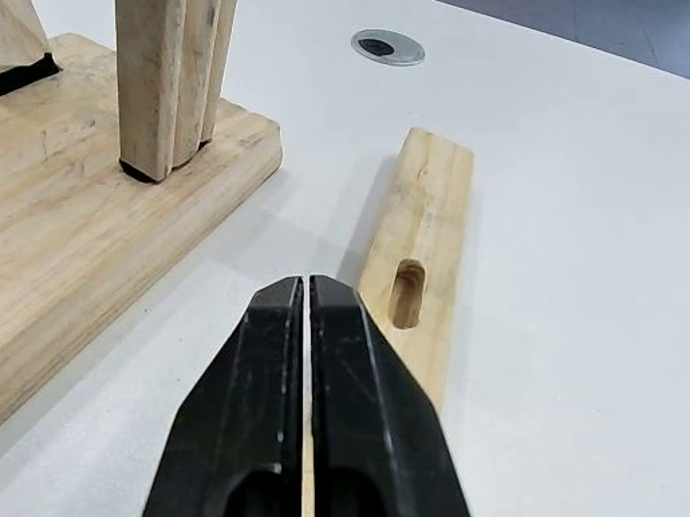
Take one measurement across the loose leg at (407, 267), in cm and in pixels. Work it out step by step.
Physical size ≈ 3.6 cm
Edge pixels: (363, 261), (458, 274)
Size in the image = √((458 - 363)² + (274 - 261)²) = 96 px
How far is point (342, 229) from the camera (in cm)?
19.3
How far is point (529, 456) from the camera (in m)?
0.139
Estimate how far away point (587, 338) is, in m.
0.171
